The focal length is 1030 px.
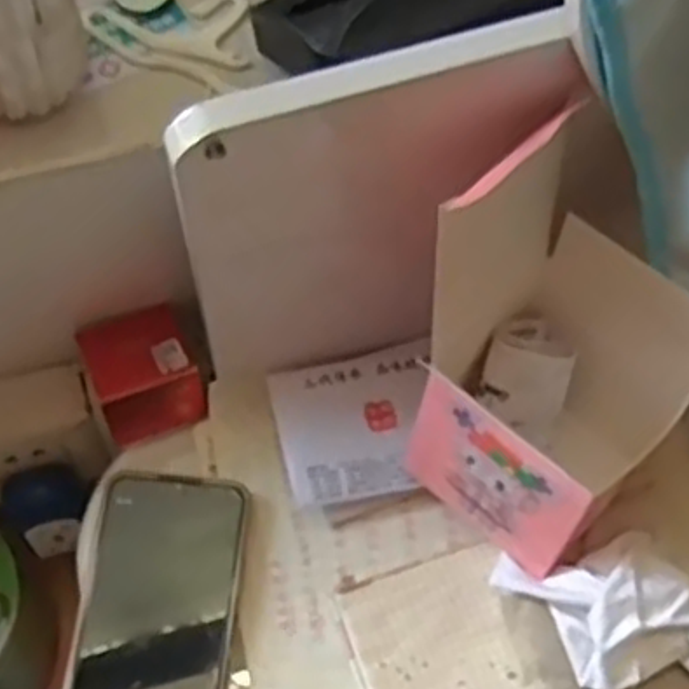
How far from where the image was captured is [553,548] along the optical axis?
1.581 feet

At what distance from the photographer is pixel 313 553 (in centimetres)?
53.1

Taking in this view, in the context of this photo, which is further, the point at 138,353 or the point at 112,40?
the point at 138,353

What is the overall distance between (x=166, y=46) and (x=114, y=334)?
159mm

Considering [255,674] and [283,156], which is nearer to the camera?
[255,674]

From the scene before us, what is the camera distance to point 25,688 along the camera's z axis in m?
0.633

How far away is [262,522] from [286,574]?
0.101ft

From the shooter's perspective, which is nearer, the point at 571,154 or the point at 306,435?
the point at 571,154

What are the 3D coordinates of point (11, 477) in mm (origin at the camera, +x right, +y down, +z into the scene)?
(-195, 77, 594)

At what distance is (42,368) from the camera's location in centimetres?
58.5

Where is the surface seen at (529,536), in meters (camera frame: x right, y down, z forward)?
(0.088, 0.091, 0.489)

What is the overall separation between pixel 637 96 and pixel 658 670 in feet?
0.835

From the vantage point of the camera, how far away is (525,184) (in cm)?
49.1

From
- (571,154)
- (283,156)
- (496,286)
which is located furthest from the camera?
(283,156)

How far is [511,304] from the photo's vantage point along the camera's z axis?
20.32 inches

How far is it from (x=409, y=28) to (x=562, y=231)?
129 mm

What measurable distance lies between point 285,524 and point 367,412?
0.074m

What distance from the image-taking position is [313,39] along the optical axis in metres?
0.420

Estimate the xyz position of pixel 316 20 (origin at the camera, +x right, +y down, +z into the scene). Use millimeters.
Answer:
(-12, -132, 431)

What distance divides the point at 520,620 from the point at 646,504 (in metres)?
0.105

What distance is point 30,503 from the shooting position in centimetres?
60.0

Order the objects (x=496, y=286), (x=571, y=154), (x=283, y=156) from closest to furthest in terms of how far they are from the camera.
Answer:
(x=571, y=154) < (x=496, y=286) < (x=283, y=156)
